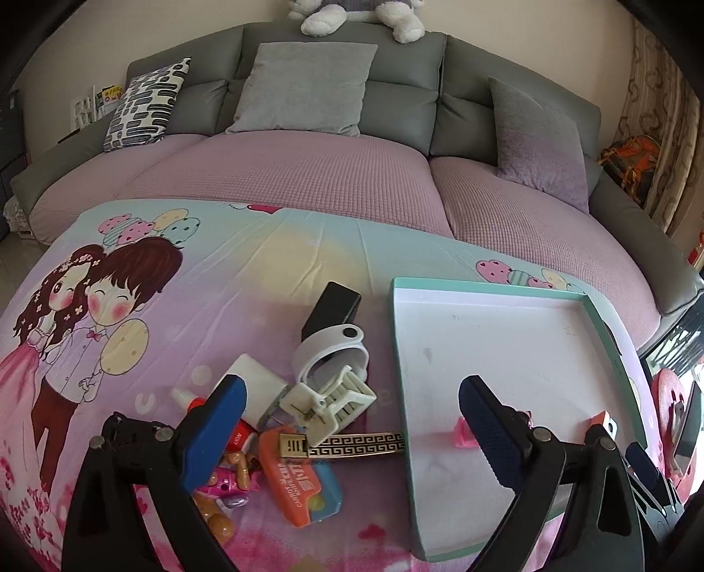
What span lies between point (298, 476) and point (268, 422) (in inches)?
1.87

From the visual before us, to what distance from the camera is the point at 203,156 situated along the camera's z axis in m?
0.507

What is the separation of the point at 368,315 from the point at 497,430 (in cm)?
18.1

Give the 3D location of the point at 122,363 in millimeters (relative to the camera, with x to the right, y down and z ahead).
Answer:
(-214, 57, 182)

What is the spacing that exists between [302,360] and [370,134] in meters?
0.803

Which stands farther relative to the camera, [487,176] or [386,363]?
[487,176]

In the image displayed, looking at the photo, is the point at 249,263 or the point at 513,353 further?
the point at 249,263

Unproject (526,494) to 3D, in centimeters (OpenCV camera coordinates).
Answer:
(4.3, 4.7, 4.3)

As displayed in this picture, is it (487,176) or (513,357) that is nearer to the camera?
(513,357)

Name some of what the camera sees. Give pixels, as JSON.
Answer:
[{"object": "tray", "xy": [593, 317]}]

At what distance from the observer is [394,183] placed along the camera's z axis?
475 millimetres

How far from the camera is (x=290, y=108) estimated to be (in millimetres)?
608

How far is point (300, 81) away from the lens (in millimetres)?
579

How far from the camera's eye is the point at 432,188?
1.771 feet

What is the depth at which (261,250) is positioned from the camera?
0.961 feet

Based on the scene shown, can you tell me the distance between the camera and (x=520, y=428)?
2.75 inches

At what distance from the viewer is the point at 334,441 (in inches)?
5.76

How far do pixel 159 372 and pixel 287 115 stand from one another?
731 millimetres
